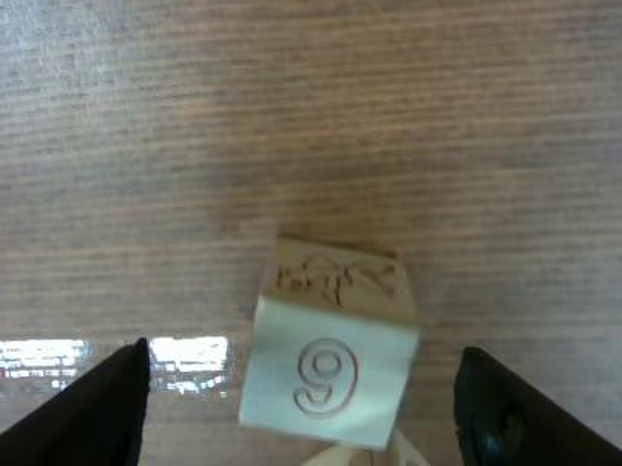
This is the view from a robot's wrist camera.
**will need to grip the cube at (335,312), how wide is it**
approximately 2.9 centimetres

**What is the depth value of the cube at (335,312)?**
approximately 9.0 centimetres

